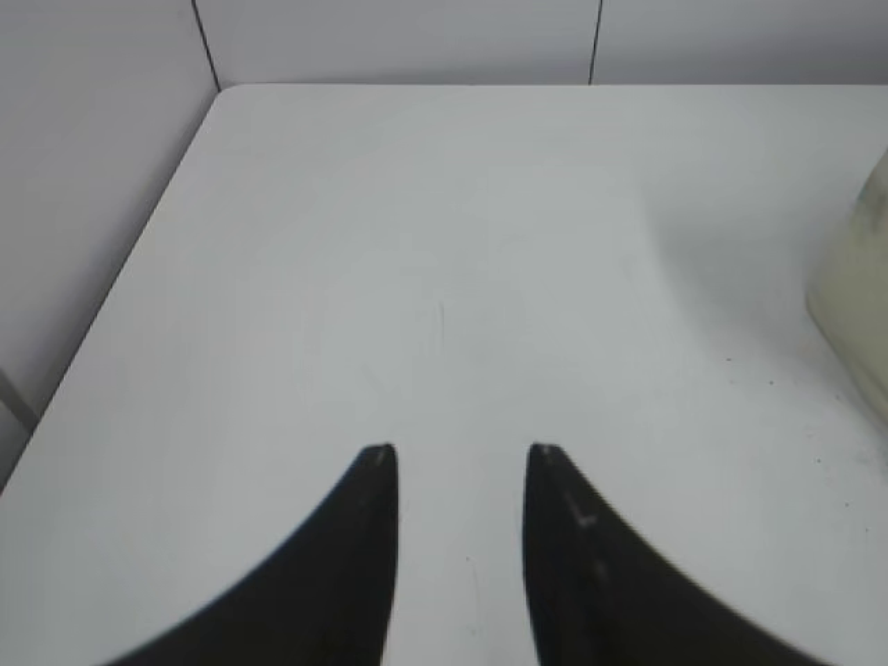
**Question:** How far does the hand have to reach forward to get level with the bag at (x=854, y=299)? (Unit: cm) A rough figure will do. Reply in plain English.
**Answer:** Along where the gripper points, the separation between its tips and the bag at (x=854, y=299) is 29 centimeters.

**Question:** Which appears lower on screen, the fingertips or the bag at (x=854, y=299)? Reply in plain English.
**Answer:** In the image, the fingertips appear lower than the bag at (x=854, y=299).

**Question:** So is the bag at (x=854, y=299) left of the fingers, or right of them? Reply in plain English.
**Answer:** In the photo, the bag at (x=854, y=299) is found to the right of the gripper.

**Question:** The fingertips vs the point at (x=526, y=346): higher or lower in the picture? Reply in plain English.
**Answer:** In the picture, the fingertips appear lower than the point at (x=526, y=346).

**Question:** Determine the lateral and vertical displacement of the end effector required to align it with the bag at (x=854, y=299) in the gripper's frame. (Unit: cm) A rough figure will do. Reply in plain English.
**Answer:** To line the gripper up with the bag at (x=854, y=299) in its own frame, it should move 24 centimeters to the right and 7 centimeters down.

